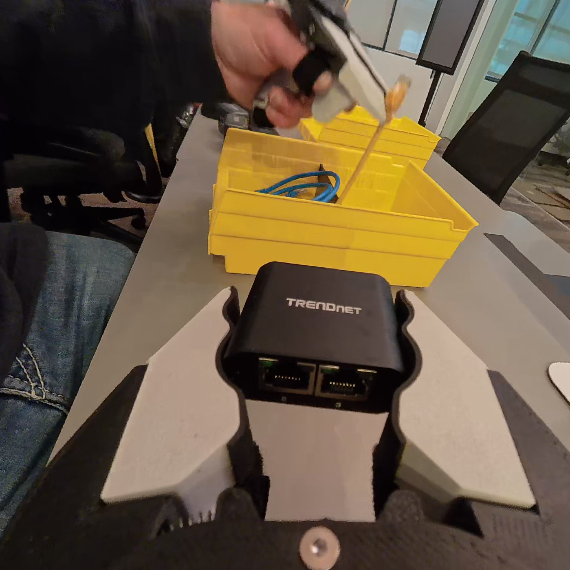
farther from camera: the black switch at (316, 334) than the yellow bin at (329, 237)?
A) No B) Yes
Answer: A
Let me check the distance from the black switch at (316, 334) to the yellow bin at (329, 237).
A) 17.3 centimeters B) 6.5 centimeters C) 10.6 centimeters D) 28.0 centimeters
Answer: D
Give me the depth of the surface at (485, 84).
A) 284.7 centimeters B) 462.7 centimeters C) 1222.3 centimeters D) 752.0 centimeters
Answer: B
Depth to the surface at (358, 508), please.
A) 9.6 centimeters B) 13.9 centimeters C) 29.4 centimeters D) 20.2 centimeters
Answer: D
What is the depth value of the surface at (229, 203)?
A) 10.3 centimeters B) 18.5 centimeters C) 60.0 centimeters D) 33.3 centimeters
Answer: D
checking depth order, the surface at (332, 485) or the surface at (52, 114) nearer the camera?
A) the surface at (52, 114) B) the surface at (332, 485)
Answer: B
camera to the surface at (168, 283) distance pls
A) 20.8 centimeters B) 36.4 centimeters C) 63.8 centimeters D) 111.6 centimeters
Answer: B
